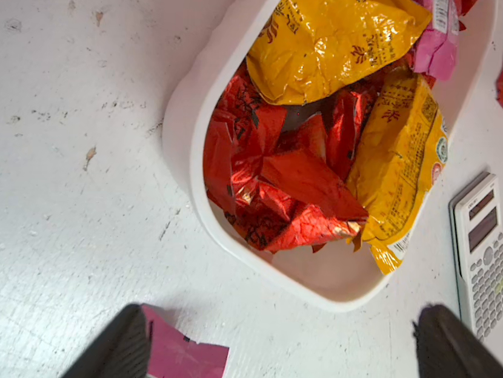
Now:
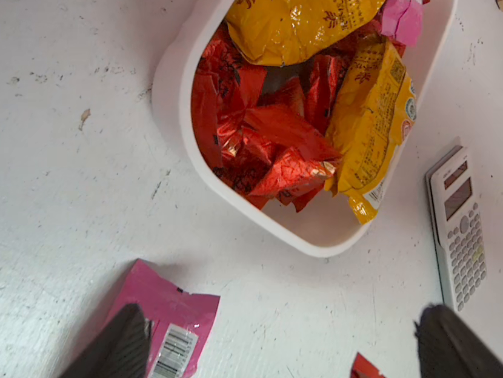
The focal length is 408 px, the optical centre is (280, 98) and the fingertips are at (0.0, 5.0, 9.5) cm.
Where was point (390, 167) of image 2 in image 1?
[417, 216]
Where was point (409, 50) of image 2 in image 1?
[440, 82]
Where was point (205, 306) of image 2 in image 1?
[213, 360]
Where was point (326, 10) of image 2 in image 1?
[355, 44]
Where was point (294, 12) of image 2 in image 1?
[318, 45]
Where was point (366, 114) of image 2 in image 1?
[395, 160]
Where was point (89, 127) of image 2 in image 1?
[94, 167]
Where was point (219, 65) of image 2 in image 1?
[235, 103]
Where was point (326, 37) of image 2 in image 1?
[353, 72]
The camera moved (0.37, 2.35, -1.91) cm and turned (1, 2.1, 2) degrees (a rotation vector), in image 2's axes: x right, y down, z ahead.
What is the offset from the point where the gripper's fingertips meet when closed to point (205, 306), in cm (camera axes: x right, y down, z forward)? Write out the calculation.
Match in image 1: (213, 360)
Lens distortion: small
With the camera's turn undone = (213, 360) rotated by (-1, -2.1, -2) degrees = (206, 374)
Shift in y = 374 − 306 = 68 px
Pixels from centre = 374 − 98 = 276 px
Depth = (focal length × move down − pixels from centre × move ahead) ÷ shift = (408 × 2.35 − 276 × (-1.91)) ÷ 68 = (958.8 − (-527.16)) ÷ 68 = 1485.96 ÷ 68 = 21.9 cm
Right of the camera ≈ -4.0 cm
Down from the camera ≈ 10.5 cm
Offset = (right, down, depth) − fingertips = (-4.0, 10.5, 21.9) − (0.0, 5.0, 9.5) = (-4.0, 5.5, 12.4) cm
Is that point where the fingertips would close? no
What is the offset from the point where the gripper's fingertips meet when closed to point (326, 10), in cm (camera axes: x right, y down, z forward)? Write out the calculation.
Match in image 1: (355, 44)
Lens distortion: small
With the camera's turn undone = (355, 44) rotated by (-1, -2.1, -2) degrees = (338, 49)
Shift in y = 49 − 10 = 39 px
Pixels from centre = 49 − 98 = -49 px
Depth = (focal length × move down − pixels from centre × move ahead) ÷ shift = (408 × 2.35 − (-49) × (-1.91)) ÷ 39 = (958.8 − 93.59) ÷ 39 = 865.21 ÷ 39 = 22.2 cm
Right of the camera ≈ 2.5 cm
Down from the camera ≈ -4.5 cm
Offset = (right, down, depth) − fingertips = (2.5, -4.5, 22.2) − (0.0, 5.0, 9.5) = (2.5, -9.5, 12.7) cm
Is that point where the fingertips would close? no
